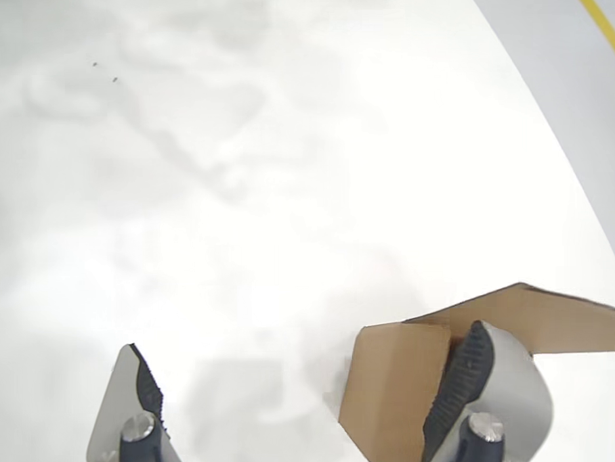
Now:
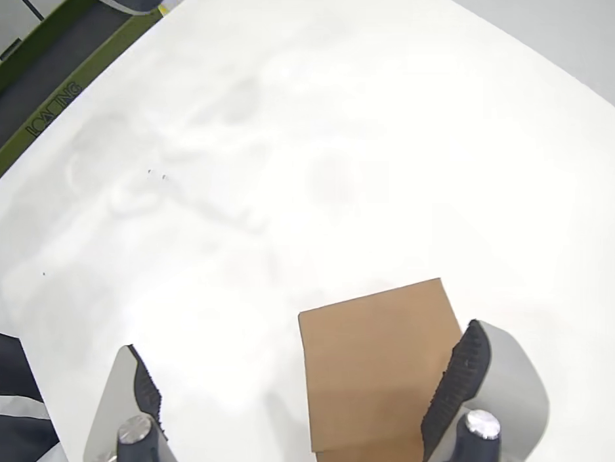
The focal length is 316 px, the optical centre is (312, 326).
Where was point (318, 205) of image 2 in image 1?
[306, 185]
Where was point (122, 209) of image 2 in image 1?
[44, 102]
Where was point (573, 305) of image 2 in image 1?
hidden
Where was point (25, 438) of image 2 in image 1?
out of view
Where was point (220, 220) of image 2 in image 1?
[184, 163]
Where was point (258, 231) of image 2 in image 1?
[232, 192]
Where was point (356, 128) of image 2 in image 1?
[362, 113]
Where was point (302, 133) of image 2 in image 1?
[304, 94]
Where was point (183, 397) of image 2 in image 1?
[106, 368]
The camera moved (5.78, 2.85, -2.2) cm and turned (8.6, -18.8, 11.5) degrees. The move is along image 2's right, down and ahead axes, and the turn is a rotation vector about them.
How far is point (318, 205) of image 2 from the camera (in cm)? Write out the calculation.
Same point in image 1: (306, 185)
Lens distortion: small
Corrected for the turn = (306, 185) rotated by (-8.6, 18.8, -11.5) degrees = (386, 229)
Parallax in x = 386 − 318 = 68 px
Pixels from centre = 386 − 312 = 74 px
Depth = (focal length × move right − pixels from centre × move ahead) / parallax = (316 × 5.78 − 74 × (-2.2)) / 68 = (1826.48 − (-162.8)) / 68 = 1989.28 / 68 = 29.3 cm
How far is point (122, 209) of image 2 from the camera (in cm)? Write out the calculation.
Same point in image 1: (44, 102)
Lens distortion: too large to triangulate
Estimated depth ≈ 34.9 cm
